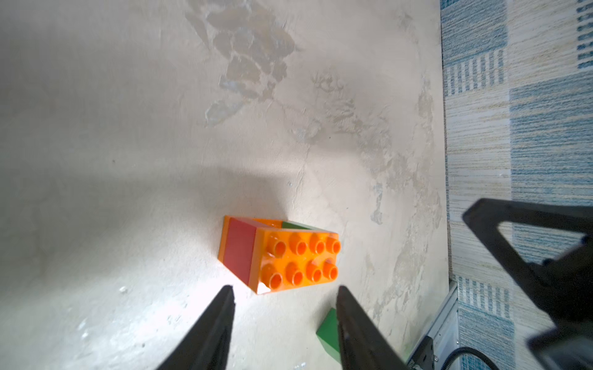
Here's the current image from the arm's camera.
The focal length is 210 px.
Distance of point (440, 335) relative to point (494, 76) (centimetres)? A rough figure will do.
roughly 53 cm
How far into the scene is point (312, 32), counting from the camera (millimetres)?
roughly 209 mm
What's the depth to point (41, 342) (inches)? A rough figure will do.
roughly 4 in
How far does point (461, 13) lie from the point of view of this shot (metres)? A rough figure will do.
roughly 0.46 m
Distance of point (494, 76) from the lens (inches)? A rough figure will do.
roughly 17 in
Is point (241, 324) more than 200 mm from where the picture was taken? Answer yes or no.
no
